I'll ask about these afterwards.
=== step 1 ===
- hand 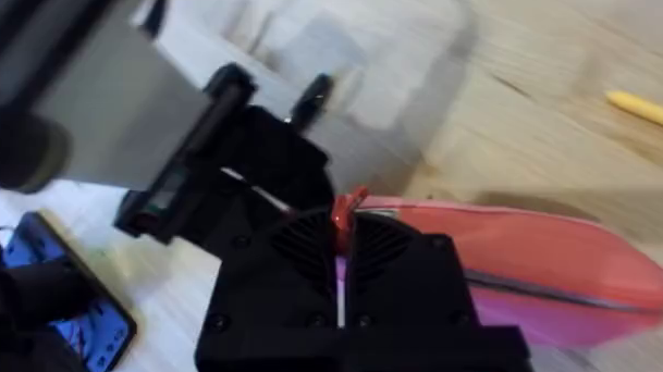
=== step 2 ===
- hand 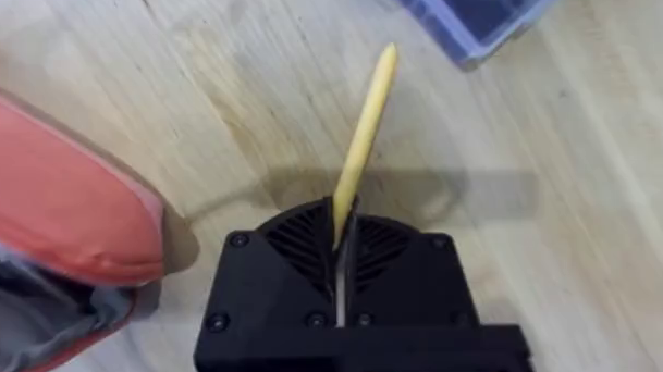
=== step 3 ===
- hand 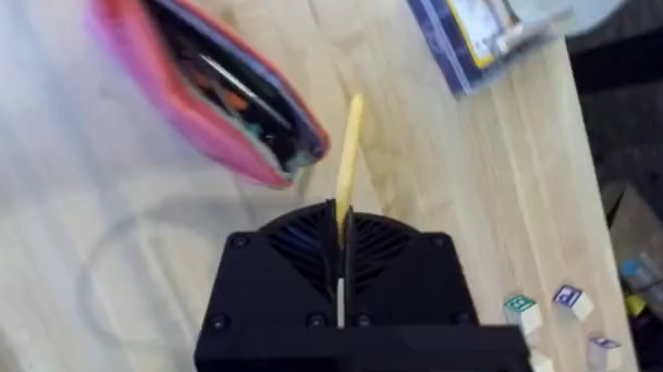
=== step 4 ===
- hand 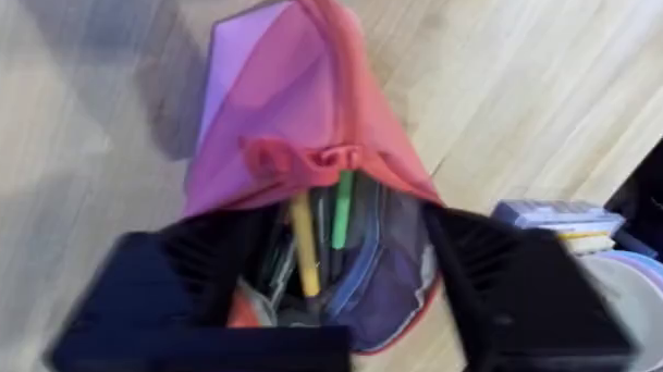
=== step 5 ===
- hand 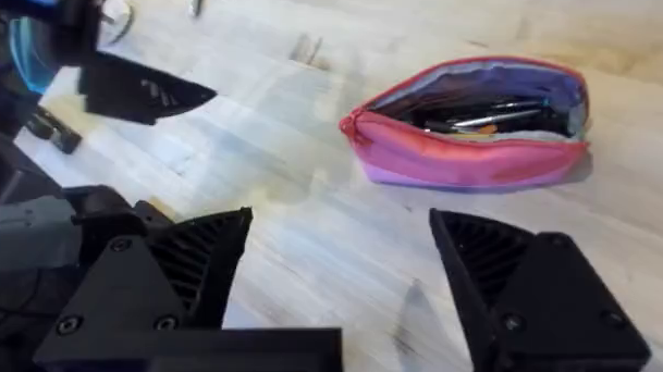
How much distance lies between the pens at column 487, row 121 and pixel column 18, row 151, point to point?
About 89.9 centimetres
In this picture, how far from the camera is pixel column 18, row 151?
About 81.7 centimetres
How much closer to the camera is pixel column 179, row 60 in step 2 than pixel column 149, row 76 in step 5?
9.5 centimetres
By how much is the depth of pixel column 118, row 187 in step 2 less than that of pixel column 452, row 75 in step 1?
11.8 centimetres
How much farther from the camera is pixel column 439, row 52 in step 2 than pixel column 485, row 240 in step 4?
5.7 centimetres
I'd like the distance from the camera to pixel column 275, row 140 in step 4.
About 16.8 centimetres
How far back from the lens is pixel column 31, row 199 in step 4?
About 20.4 centimetres
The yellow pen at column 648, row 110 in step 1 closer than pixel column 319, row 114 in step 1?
Yes
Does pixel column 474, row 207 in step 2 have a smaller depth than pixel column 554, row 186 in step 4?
Yes
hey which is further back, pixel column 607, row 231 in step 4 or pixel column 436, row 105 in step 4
Pixel column 607, row 231 in step 4
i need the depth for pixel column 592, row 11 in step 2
About 22.8 centimetres
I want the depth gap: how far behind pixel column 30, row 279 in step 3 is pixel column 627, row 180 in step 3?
About 146.7 centimetres
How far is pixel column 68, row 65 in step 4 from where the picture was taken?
About 17.9 centimetres
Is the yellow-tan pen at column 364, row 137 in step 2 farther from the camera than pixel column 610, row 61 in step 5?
No
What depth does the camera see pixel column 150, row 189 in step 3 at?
About 36.7 centimetres
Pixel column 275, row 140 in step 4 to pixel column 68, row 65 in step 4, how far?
About 10.2 centimetres
